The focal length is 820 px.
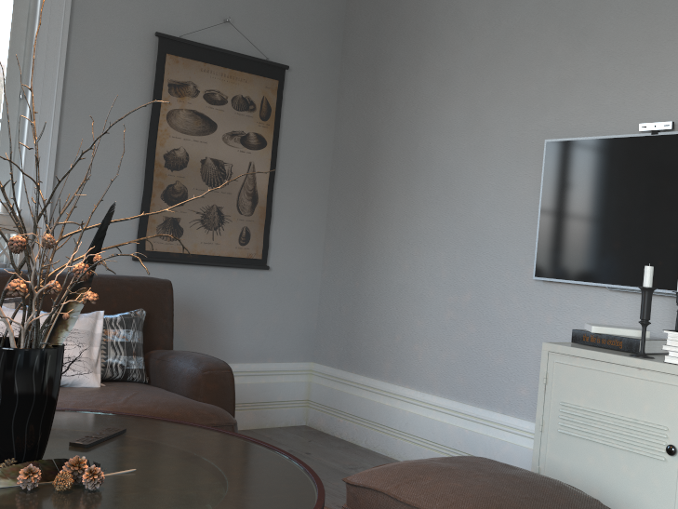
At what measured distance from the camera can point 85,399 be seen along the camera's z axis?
2.80 m

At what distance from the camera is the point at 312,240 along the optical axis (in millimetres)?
4770

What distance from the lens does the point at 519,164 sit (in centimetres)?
370

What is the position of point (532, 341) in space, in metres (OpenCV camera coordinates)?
(0.84, 0.38, 3.57)

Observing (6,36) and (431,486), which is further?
(6,36)

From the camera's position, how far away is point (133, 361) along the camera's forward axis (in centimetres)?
327

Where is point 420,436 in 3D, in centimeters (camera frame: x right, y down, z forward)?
(40, 88, 402)

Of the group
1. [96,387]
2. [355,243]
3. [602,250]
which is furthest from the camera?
[355,243]

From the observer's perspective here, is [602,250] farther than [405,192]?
No

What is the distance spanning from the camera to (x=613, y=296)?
10.7ft

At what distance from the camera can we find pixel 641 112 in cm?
322

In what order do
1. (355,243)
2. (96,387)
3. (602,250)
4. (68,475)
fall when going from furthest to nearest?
(355,243), (602,250), (96,387), (68,475)

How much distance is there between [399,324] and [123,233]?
4.78ft

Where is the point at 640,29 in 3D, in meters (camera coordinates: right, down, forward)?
(1.21, -0.90, 3.25)

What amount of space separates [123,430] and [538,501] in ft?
3.55

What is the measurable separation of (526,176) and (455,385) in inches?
41.2

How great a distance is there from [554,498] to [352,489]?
54 cm

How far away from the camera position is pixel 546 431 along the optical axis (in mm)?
2854

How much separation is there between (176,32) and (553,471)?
2.79 m

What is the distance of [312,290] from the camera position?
480 centimetres

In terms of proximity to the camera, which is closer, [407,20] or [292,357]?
[407,20]

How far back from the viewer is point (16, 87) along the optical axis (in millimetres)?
3767

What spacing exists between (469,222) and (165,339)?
1500 millimetres
